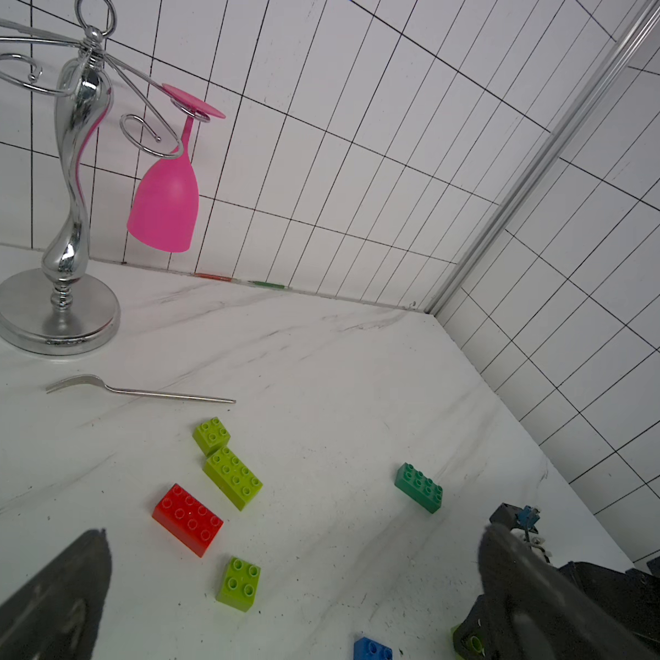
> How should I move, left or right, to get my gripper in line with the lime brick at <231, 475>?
left
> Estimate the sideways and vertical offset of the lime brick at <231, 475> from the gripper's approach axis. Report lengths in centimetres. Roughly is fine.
6 centimetres to the left and 23 centimetres down
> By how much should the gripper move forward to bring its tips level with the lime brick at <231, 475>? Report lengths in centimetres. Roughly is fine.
24 centimetres
